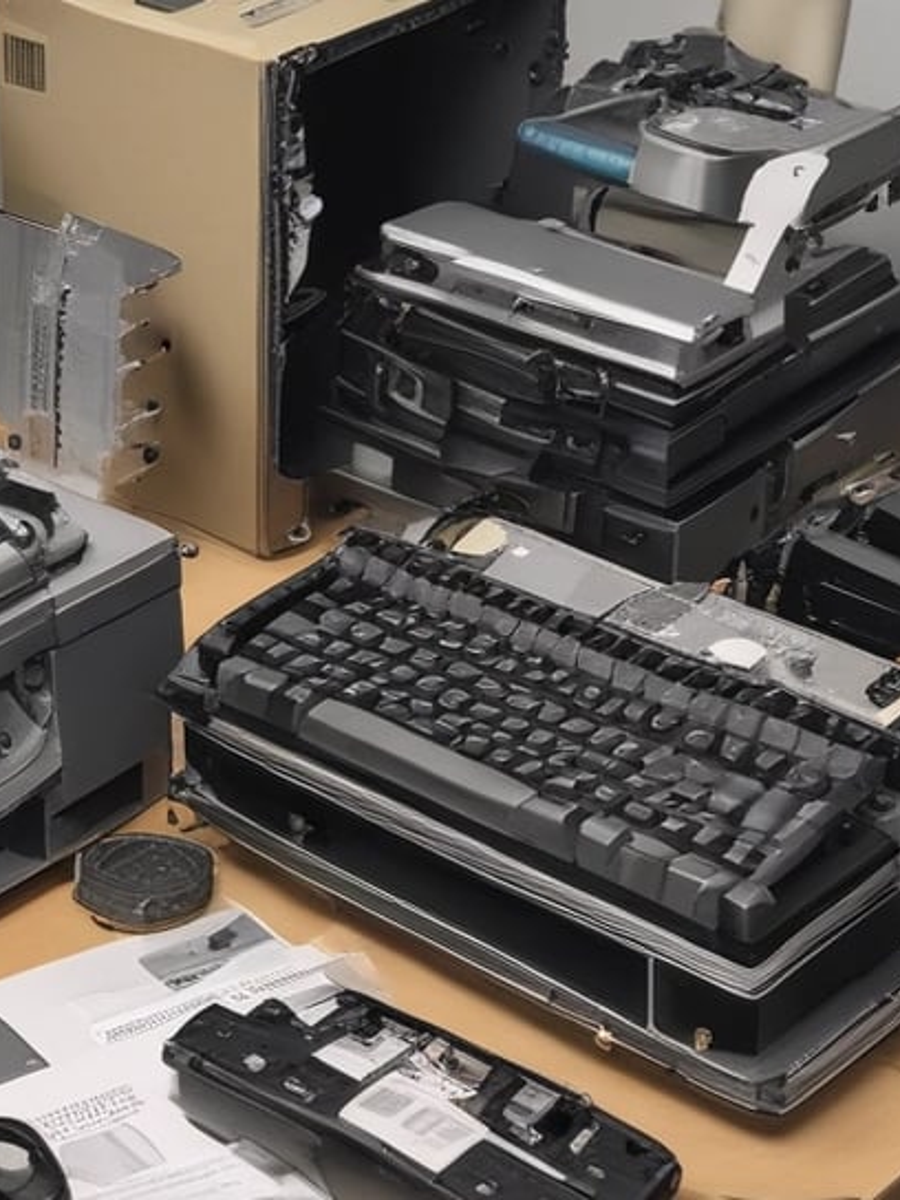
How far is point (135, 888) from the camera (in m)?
1.726
